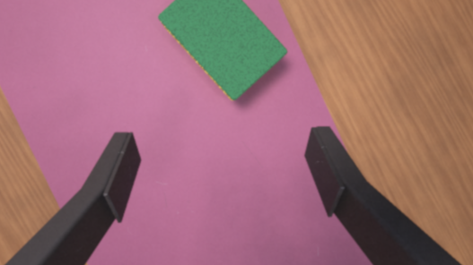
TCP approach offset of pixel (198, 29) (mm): 135
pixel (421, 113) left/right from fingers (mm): right by 197
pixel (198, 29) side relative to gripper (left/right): left
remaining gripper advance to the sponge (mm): 132
